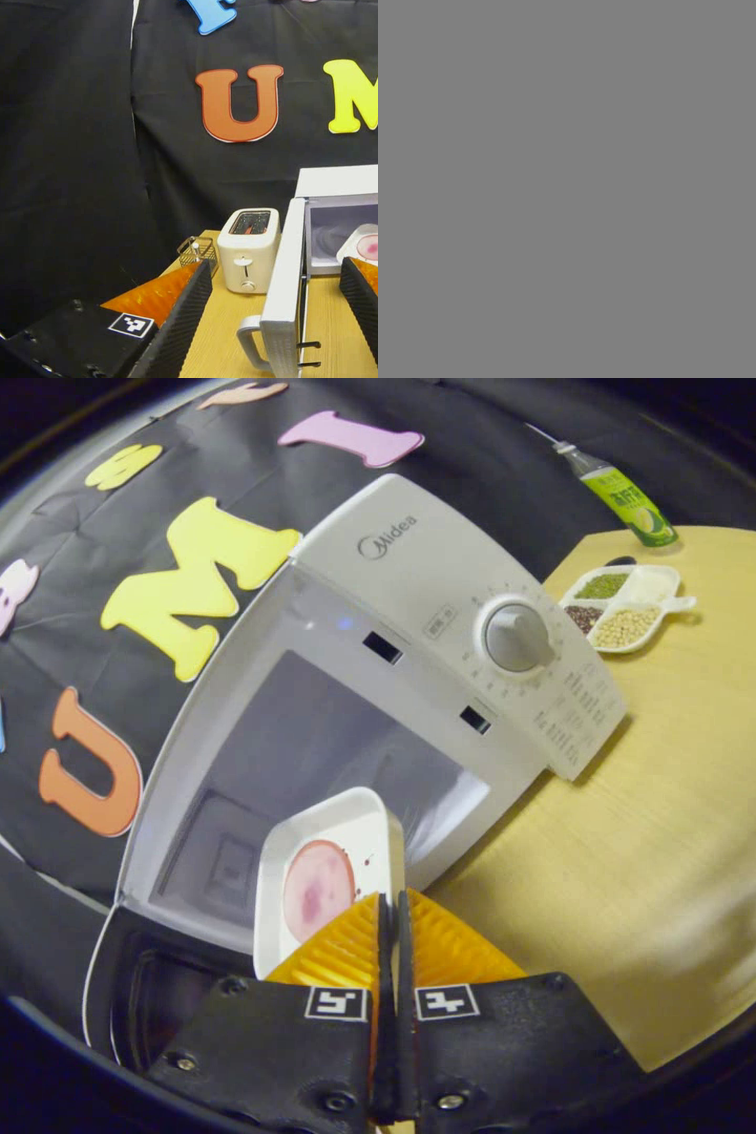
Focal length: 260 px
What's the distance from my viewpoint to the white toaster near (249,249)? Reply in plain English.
Close to 45.7 cm.

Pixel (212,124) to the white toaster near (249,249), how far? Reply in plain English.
I get 52.0 cm.

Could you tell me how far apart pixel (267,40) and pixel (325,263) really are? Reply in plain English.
~79.4 cm

